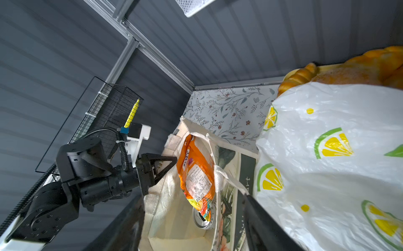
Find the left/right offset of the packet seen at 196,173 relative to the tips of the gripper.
right 0.6 cm
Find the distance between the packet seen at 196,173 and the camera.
roughly 28.5 cm
